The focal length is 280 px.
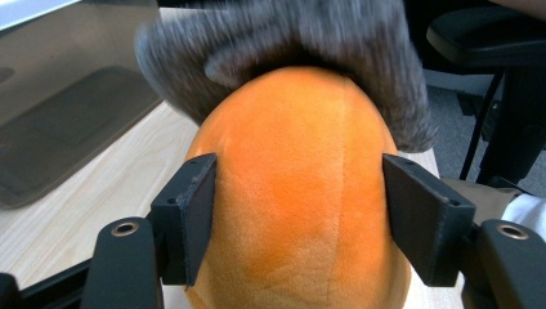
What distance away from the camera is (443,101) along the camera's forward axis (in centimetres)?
134.0

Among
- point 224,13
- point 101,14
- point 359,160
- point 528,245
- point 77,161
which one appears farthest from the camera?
point 77,161

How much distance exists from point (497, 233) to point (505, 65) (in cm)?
30.4

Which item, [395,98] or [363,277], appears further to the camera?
[395,98]

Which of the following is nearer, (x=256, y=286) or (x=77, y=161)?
(x=256, y=286)

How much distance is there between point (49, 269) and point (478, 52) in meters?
0.40

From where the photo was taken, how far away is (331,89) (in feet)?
0.31

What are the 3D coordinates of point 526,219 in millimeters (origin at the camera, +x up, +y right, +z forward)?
(-67, 258, 281)

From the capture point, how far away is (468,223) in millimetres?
66

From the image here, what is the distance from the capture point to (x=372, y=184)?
0.09 metres

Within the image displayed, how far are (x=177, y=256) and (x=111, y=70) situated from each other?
223mm

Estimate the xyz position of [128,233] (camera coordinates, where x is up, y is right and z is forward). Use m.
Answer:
(-0.018, -0.032, 0.061)

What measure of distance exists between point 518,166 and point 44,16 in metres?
0.58

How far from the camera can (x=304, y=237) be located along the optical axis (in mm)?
79

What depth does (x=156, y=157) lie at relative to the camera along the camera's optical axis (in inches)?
9.76

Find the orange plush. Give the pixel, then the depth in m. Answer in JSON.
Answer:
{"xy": [296, 193], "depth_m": 0.082}

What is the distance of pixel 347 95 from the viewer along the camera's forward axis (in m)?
0.09

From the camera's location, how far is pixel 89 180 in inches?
9.12
